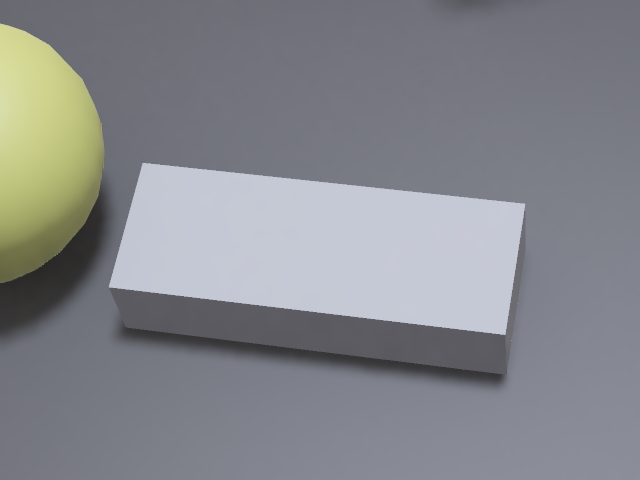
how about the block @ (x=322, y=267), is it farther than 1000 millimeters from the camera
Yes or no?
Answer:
No
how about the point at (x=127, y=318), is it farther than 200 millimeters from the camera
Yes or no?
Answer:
Yes
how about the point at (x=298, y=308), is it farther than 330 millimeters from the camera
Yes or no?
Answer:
Yes
